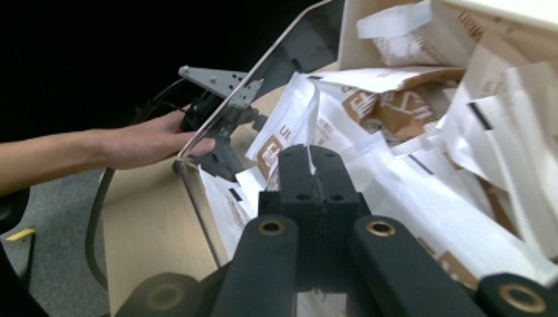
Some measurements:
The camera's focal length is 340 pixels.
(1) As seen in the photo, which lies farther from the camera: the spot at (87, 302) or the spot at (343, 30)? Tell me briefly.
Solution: That would be the spot at (87, 302).
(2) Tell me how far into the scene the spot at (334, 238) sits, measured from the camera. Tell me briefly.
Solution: About 0.084 meters.
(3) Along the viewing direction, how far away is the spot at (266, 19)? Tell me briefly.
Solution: The spot at (266, 19) sits about 0.639 meters away.
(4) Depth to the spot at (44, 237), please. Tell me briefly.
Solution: The camera is 1.428 meters from the spot at (44, 237).
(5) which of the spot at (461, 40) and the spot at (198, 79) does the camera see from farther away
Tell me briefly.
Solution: My answer is the spot at (198, 79).
